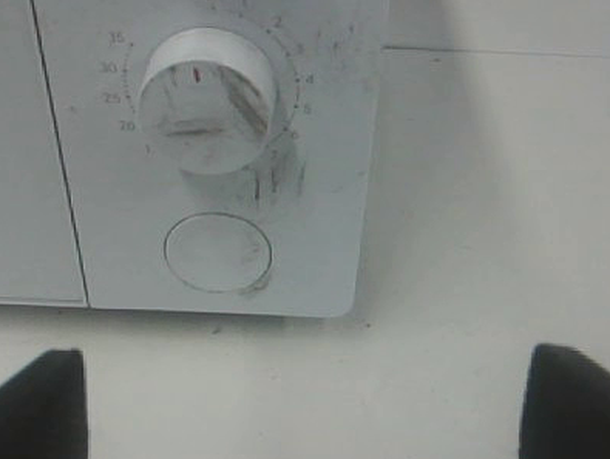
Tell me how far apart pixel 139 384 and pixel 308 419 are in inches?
2.38

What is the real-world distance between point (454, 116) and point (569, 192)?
0.080 m

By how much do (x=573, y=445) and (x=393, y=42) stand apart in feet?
1.340

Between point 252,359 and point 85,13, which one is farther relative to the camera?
point 252,359

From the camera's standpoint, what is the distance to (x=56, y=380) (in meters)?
0.104

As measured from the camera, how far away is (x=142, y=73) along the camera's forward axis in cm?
21.3

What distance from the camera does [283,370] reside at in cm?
28.0

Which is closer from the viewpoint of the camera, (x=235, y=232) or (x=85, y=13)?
(x=85, y=13)

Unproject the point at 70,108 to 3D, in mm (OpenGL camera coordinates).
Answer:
(-67, 35, -222)

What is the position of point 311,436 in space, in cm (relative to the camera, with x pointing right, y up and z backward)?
(0.2, -6.9, -26.0)

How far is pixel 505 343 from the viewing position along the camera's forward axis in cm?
29.6

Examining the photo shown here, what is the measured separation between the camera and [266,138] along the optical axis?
20.6 cm

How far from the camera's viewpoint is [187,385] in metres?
0.274

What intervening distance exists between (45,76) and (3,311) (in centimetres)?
11.7

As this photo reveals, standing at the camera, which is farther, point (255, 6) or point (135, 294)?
point (135, 294)

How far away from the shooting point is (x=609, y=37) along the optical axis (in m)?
0.503

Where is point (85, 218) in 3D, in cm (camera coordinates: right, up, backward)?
(-7.0, 0.4, -24.8)

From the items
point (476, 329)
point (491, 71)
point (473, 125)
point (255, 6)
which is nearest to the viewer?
point (255, 6)

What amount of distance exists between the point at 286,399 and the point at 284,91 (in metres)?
0.112

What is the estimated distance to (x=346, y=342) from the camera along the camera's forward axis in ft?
0.958

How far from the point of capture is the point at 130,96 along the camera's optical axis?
0.716ft

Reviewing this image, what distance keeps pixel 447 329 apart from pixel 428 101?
0.567 ft

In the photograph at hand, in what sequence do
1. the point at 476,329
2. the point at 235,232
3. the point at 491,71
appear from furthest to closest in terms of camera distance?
the point at 491,71
the point at 476,329
the point at 235,232
